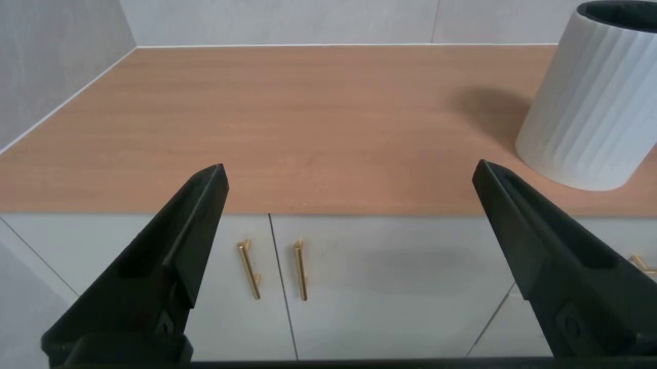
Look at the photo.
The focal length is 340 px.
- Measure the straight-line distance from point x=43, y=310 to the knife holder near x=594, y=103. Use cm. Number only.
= 92.5
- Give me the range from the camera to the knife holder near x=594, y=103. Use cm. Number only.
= 38.7
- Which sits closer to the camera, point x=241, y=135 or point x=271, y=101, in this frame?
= point x=241, y=135
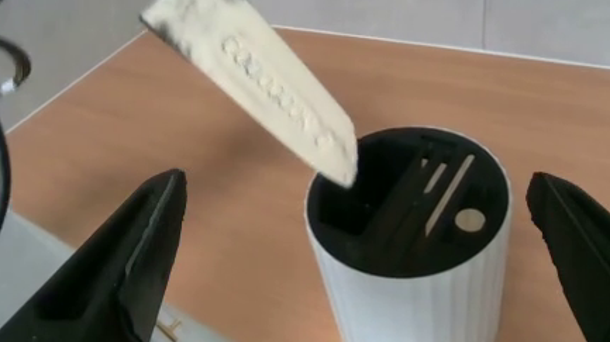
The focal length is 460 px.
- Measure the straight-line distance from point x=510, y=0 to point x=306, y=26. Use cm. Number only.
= 41.4
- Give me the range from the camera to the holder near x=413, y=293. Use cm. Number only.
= 29.3
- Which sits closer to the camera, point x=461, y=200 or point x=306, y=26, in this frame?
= point x=461, y=200
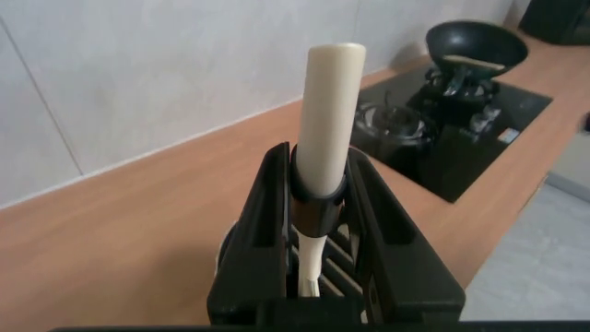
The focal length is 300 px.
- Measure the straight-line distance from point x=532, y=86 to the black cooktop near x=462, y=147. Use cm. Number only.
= 52.6
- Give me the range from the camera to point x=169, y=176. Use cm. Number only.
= 58.5
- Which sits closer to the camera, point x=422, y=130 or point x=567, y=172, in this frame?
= point x=422, y=130
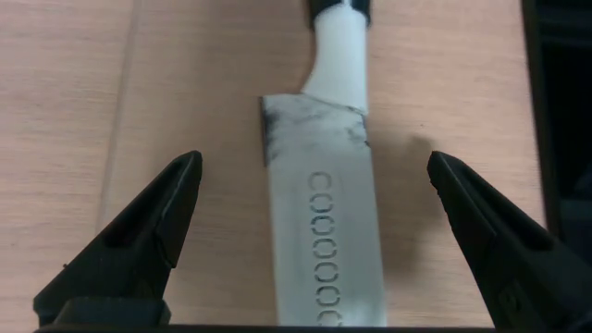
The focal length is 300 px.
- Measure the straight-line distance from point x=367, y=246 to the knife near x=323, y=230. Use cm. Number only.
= 2.1
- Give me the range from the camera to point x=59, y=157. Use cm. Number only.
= 14.3
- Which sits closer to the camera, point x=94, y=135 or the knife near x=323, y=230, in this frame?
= knife near x=323, y=230
